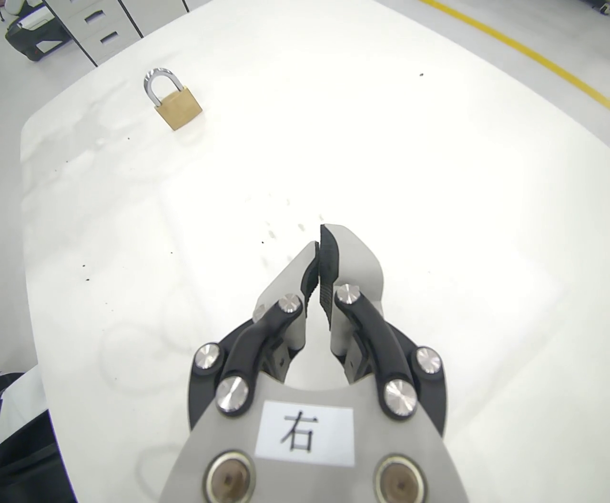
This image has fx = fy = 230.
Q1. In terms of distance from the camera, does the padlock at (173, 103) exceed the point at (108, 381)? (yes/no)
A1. Yes.

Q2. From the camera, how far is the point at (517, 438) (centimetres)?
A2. About 12.8 cm.

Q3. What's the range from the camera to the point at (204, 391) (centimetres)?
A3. About 6.2 cm.

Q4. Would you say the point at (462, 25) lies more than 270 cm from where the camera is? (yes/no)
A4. No.

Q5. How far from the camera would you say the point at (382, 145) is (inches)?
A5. About 8.7 in.

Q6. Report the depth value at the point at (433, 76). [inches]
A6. About 9.6 in.

